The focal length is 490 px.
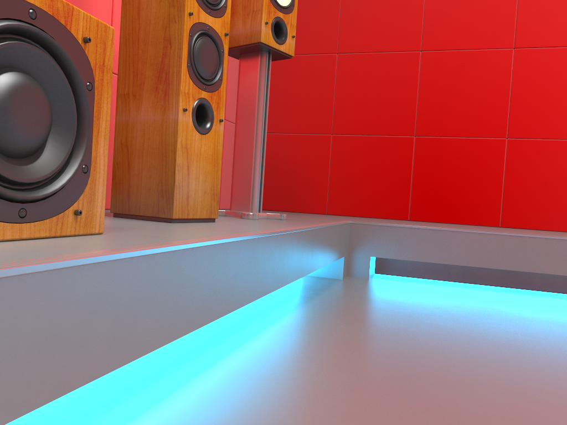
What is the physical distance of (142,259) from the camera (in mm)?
668

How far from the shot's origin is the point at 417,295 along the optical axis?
1.85 metres

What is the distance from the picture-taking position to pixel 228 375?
91cm

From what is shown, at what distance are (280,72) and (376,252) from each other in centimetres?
151

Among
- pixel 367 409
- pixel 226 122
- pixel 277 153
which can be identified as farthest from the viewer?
pixel 277 153

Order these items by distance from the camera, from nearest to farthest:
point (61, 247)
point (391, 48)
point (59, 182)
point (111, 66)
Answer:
point (61, 247) < point (59, 182) < point (111, 66) < point (391, 48)

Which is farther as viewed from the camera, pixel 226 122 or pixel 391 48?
pixel 391 48

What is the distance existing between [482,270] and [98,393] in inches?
73.9

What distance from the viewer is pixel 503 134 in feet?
9.03

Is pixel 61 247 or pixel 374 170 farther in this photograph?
pixel 374 170

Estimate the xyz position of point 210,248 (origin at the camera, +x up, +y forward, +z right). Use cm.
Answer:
(-6, 87, -13)

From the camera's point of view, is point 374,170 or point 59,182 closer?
point 59,182

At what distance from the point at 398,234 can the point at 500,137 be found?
1072 mm

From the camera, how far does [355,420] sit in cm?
75

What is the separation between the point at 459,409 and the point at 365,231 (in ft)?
4.58

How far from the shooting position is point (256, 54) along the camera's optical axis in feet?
6.16

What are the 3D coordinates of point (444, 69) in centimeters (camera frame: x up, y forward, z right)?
(83, 284, 93)

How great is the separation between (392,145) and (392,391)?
2226mm

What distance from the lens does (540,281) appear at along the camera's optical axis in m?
2.16

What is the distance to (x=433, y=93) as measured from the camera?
2865 mm

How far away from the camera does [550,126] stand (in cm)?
268

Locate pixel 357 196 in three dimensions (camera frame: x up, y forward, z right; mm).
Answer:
(100, 3003, 455)

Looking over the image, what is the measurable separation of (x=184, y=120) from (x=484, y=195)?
2051 millimetres
